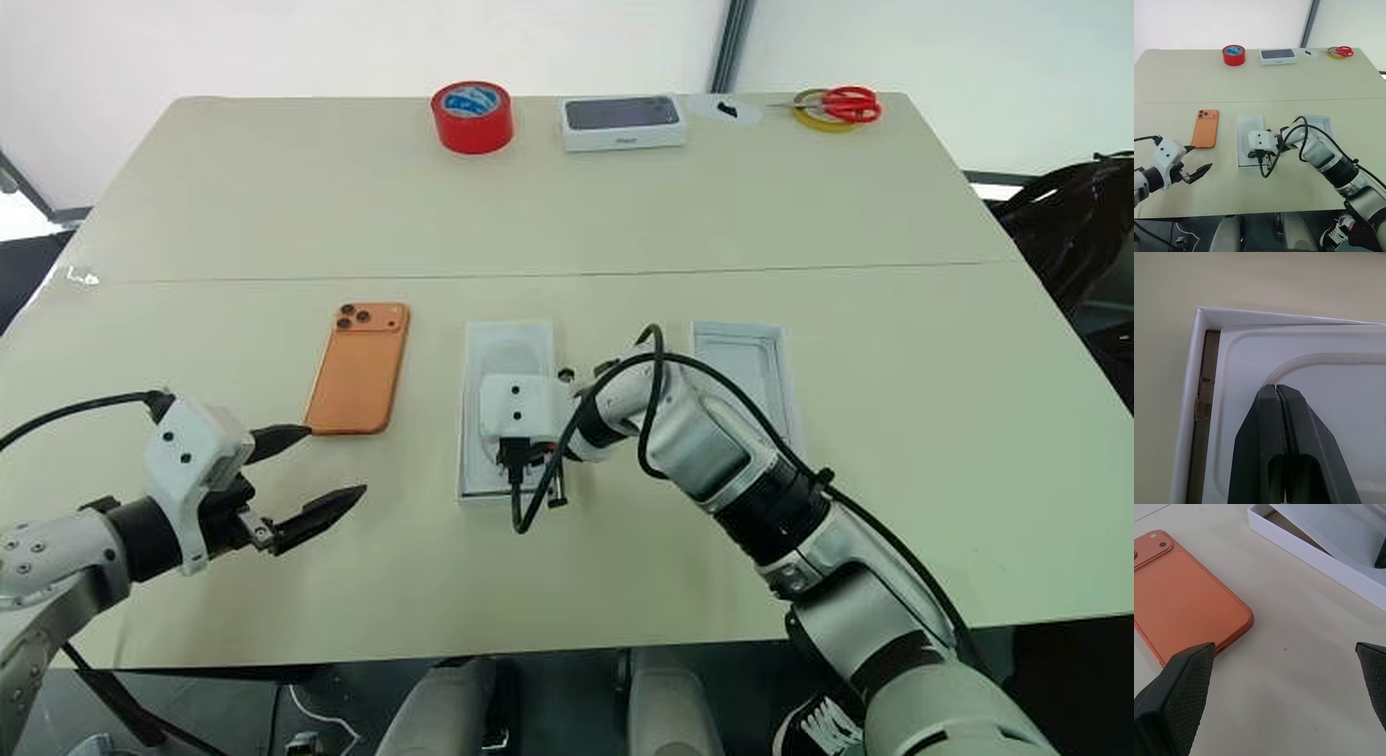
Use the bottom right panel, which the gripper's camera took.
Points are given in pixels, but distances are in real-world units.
As the crow flies, the point at <1206, 670> to the point at <1237, 525> is 202 mm.
As the crow flies, the point at <1341, 623> to the point at <1137, 609> is 172 mm.
As the crow flies, the point at <1172, 551> to the point at <1269, 650> is 147 mm.
Seen from the camera, of the point at <1341, 623> and the point at <1171, 567> the further one is the point at <1171, 567>.
The point at <1269, 650> sits 159 mm from the camera.
